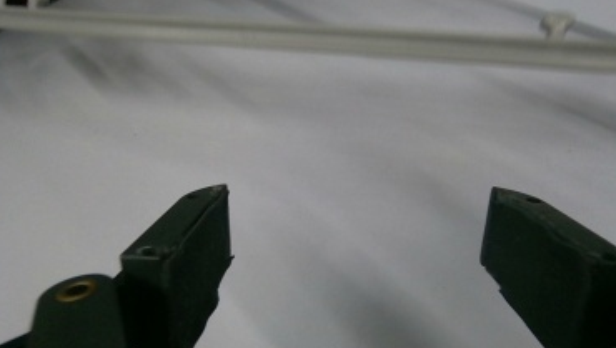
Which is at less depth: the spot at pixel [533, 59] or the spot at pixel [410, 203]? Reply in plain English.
The spot at pixel [410, 203] is nearer.

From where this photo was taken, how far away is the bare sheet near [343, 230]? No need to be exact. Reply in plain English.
It's roughly 6 inches from the lens.

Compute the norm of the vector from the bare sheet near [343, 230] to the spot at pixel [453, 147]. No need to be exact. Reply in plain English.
Around 3 inches, point to point.

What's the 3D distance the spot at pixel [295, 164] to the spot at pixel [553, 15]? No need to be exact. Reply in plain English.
Approximately 7 inches.

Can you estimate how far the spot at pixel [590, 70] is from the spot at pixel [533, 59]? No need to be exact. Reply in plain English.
Close to 1 inch.

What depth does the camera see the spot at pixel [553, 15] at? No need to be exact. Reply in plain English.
8 inches from the camera.

